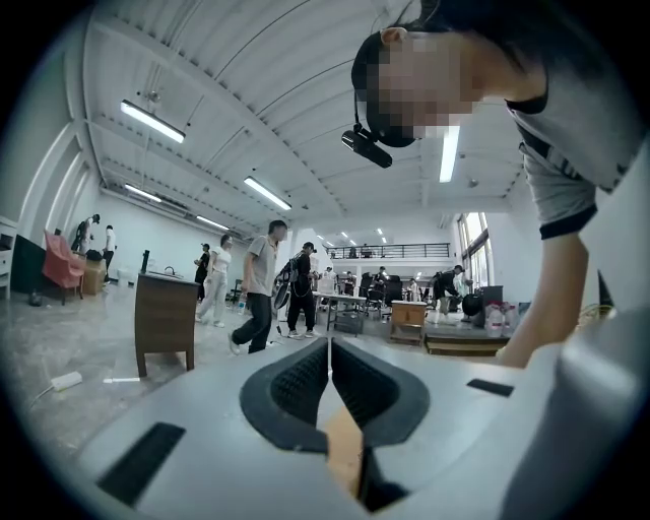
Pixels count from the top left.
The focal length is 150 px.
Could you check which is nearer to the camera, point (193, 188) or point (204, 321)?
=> point (204, 321)
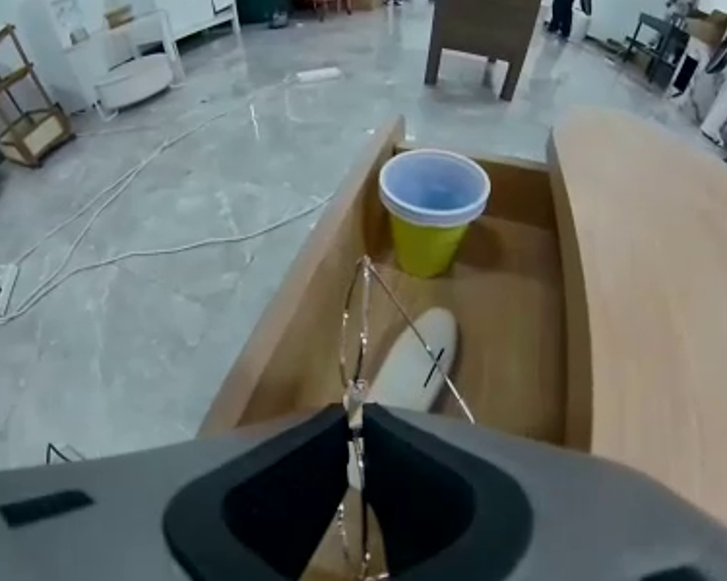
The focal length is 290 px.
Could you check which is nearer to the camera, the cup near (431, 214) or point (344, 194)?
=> cup near (431, 214)
